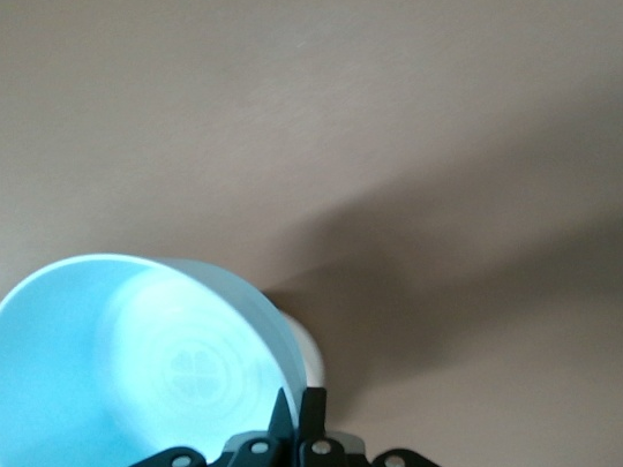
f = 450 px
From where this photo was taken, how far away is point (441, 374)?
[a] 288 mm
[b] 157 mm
[a]
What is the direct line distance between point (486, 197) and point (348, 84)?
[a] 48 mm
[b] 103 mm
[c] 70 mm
[b]
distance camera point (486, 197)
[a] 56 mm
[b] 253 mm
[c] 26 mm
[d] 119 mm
[b]
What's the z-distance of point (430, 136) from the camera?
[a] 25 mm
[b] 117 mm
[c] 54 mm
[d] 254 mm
[d]
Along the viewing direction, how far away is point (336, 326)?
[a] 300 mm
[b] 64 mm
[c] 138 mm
[a]
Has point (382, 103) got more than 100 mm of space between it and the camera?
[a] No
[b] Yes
[b]
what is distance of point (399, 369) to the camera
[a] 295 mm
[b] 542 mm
[a]
